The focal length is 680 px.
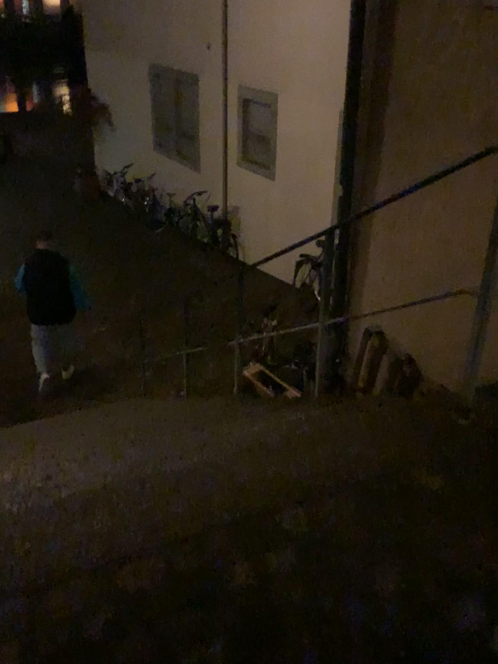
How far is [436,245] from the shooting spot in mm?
4343

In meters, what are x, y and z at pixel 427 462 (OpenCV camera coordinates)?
(0.55, 0.40, 2.09)

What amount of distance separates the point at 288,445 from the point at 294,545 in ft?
1.79

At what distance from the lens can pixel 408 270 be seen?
4.65m

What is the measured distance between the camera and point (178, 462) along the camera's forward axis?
2149 mm

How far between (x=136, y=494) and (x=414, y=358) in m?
3.21

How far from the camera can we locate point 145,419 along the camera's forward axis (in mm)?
3699

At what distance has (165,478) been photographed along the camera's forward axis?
1988mm

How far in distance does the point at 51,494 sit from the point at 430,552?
1.05m

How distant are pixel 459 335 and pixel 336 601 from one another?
2974 mm

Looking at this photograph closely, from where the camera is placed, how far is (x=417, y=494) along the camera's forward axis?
1.95m

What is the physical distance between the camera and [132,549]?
1.74 metres

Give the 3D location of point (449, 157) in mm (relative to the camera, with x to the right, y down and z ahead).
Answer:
(1191, -1033, 4051)

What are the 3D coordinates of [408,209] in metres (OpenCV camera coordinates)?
(1.05, -0.81, 4.51)

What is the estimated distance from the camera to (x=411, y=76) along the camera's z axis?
13.9ft

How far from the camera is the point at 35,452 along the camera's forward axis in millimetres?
3667
